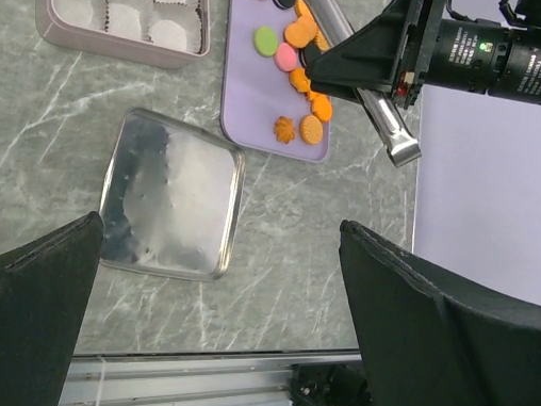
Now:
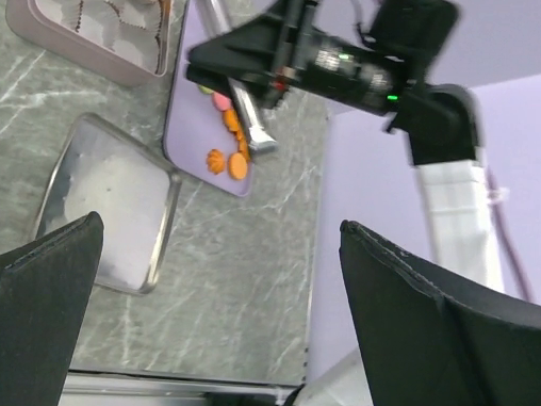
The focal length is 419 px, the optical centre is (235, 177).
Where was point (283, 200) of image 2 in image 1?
[372, 156]
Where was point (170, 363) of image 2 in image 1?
[251, 341]
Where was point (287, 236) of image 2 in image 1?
[378, 194]
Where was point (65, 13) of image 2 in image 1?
[95, 7]
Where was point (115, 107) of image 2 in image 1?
[164, 94]
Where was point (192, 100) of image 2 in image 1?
[250, 67]
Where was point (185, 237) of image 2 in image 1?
[257, 214]
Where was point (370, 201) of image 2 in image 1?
[481, 144]
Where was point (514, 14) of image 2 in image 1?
out of view
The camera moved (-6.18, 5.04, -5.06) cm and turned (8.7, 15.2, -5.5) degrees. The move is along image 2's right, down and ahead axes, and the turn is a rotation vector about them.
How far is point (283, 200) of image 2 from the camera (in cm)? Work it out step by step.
Match in image 1: (372, 156)
Lens distortion: small
Without the rotation = (372, 156) rotated by (-8.7, -15.2, 5.5) degrees = (255, 227)
Disparity in x = 255 - 283 = -28 px
Pixels from centre = 255 - 235 = 20 px
Depth = (focal length · move right - pixels from centre · move ahead) / disparity = (419 · (-6.18) - 20 · (-5.06)) / (-28) = (-2589.42 - (-101.2)) / (-28) = -2488.22 / (-28) = 88.9 cm
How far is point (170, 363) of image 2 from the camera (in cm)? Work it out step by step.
Match in image 1: (251, 341)
Lens distortion: small
Without the rotation = (251, 341) rotated by (-8.7, -15.2, 5.5) degrees = (114, 422)
Disparity in y = 422 - 363 = 59 px
Pixels from centre = 422 - 177 = 245 px
Depth = (focal length · move down - pixels from centre · move ahead) / disparity = (419 · 5.04 - 245 · (-5.06)) / 59 = (2111.76 - (-1239.7)) / 59 = 3351.46 / 59 = 56.8 cm
